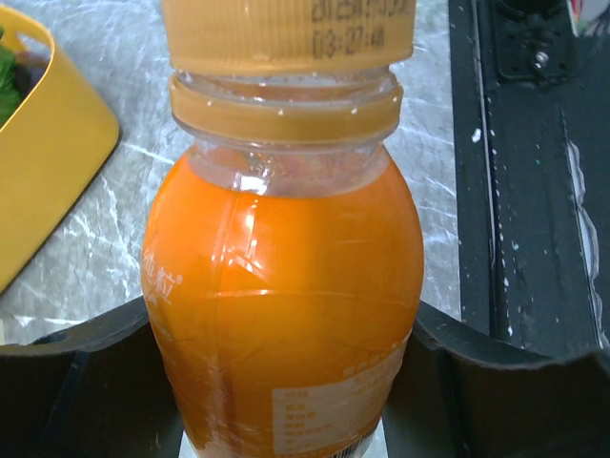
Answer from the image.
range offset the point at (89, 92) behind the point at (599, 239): 2.9 inches
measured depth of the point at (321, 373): 2.6 inches
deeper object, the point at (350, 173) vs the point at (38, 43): The point at (38, 43)
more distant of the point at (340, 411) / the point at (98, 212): The point at (98, 212)
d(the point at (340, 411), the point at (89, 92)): 16.1 inches
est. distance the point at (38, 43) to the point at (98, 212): 6.9 inches
